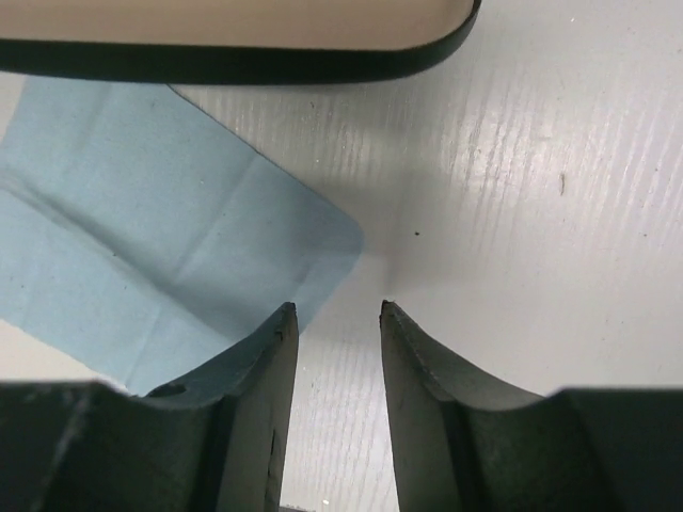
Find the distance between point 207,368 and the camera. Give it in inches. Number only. 3.4
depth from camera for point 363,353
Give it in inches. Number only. 6.6
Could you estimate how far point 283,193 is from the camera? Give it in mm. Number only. 152
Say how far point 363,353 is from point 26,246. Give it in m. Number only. 0.148
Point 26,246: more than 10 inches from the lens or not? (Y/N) N
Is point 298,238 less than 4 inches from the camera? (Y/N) N
